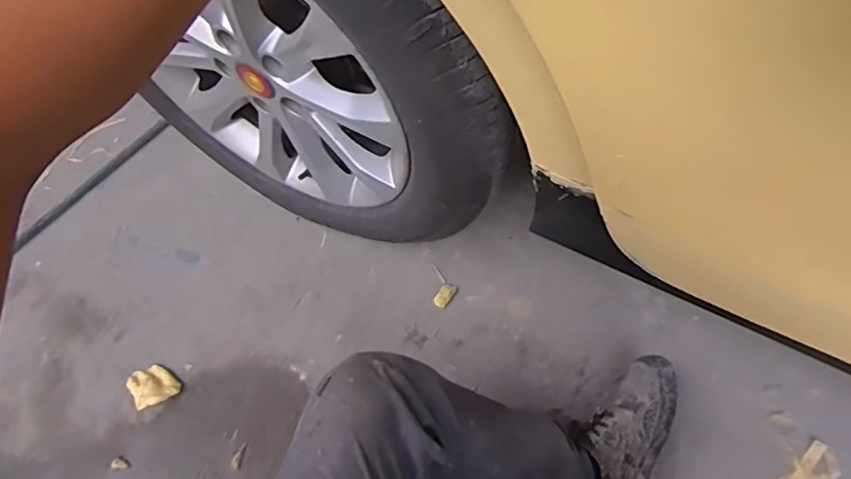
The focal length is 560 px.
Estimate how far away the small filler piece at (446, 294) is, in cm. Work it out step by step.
Edge pixels: (452, 284), (437, 307)
True size ≈ 4.6 cm
Size in pixels = √((452 − 437)² + (307 − 284)²) = 27 px
Distance from the camera = focal length × true size ÷ size in pixels = 560 × 4.6 ÷ 27 = 95.4 cm
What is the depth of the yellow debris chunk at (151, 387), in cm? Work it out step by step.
Edge pixels: (134, 404), (181, 382)
True size ≈ 8.1 cm
Size in pixels = √((181 − 134)² + (404 − 382)²) = 52 px
Distance from the camera = focal length × true size ÷ size in pixels = 560 × 8.1 ÷ 52 = 87.2 cm
